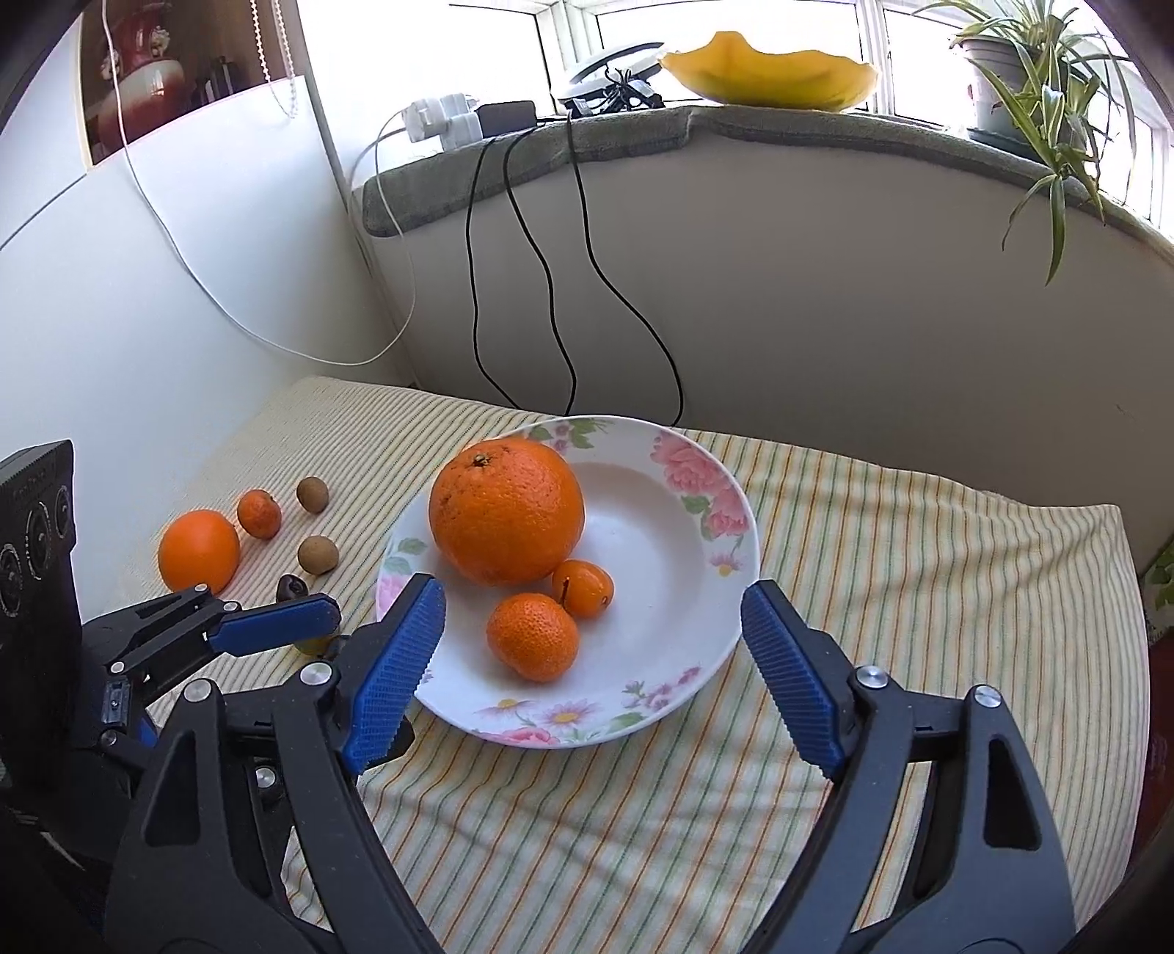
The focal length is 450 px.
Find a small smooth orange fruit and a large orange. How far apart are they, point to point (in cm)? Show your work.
Small smooth orange fruit: at (532, 634), depth ≈ 16.3 cm
Large orange: at (507, 501), depth ≈ 18.4 cm
Offset in the image plane ≈ 5.1 cm
Depth offset = 18.4 - 16.3 = 2.1 cm
Total distance = √(offset in the image plane² + depth offset²) = √(5.1² + 2.1²) = 5.5 cm
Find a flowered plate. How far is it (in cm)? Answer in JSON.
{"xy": [670, 528], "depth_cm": 21.8}
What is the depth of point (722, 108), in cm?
25.3
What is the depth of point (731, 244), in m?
0.329
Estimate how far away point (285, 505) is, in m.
0.311
